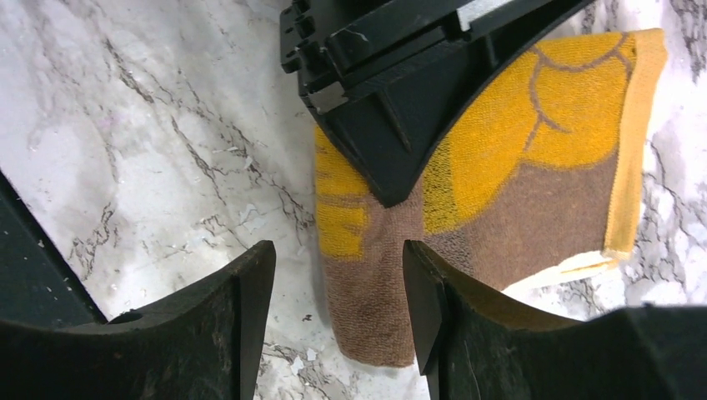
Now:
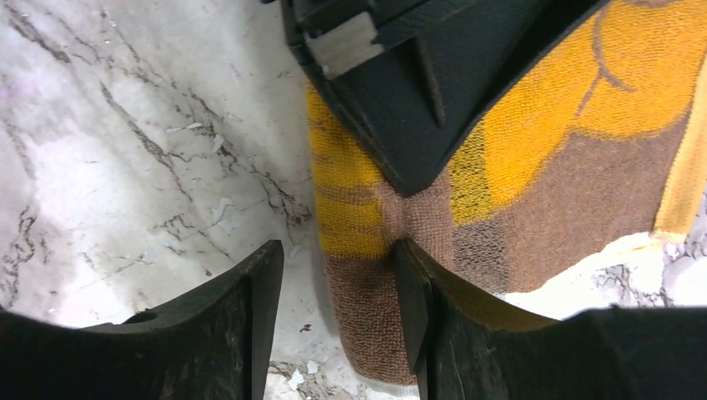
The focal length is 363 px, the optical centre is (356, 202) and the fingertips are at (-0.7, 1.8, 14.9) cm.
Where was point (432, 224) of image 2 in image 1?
[407, 230]
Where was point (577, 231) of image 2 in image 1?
[534, 245]
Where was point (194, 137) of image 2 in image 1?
[232, 157]
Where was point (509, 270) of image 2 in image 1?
[474, 272]
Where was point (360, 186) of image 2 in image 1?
[351, 194]
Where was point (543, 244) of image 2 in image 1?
[503, 253]
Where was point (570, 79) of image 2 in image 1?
[515, 122]
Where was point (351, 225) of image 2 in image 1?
[343, 228]
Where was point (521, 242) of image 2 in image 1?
[483, 250]
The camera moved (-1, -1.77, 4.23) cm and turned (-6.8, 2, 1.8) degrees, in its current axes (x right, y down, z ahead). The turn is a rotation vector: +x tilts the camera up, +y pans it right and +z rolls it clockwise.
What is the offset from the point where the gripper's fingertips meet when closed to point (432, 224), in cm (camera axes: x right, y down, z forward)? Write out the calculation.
In image 1: (407, 230)
Lens distortion: small
Corrected for the turn = (407, 230) rotated by (6.8, -2, -1.8) degrees = (394, 185)
Parallax in y = 185 - 224 = -39 px
Pixels from centre = 185 - 202 = -17 px
Depth = (focal length · move down - pixels from centre · move ahead) / parallax = (363 · (-1.77) - (-17) · 4.23) / (-39) = (-642.51 - (-71.91)) / (-39) = -570.6 / (-39) = 14.6 cm
Right of the camera = (x - centre x) · depth / focal length = (432 - 356) · 14.6 / 363 = 3.1 cm
Down from the camera = (y - centre y) · depth / focal length = (224 - 202) · 14.6 / 363 = 0.9 cm
From the fingertips = (right, down, depth) - fingertips = (3.1, 0.9, 14.6) - (-0.7, 1.8, 14.9) = (3.8, -0.9, -0.3) cm
Would the fingertips close on that exact spot? maybe
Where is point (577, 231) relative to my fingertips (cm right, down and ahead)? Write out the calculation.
In image 1: (534, 245)
Lens distortion: small
Corrected for the turn = (534, 245) rotated by (6.8, -2, -1.8) degrees = (518, 196)
Parallax in x = 518 - 577 = -59 px
Pixels from centre = 518 - 356 = 162 px
Depth = (focal length · move right - pixels from centre · move ahead) / parallax = (363 · (-1) - 162 · 4.23) / (-59) = (-363 - 685.26) / (-59) = -1048.26 / (-59) = 17.8 cm
Right of the camera ≈ 11.0 cm
Down from the camera ≈ 1.4 cm
From the fingertips = (right, down, depth) - fingertips = (11.0, 1.4, 17.8) - (-0.7, 1.8, 14.9) = (11.7, -0.4, 2.9) cm
Would the fingertips close on that exact spot? no
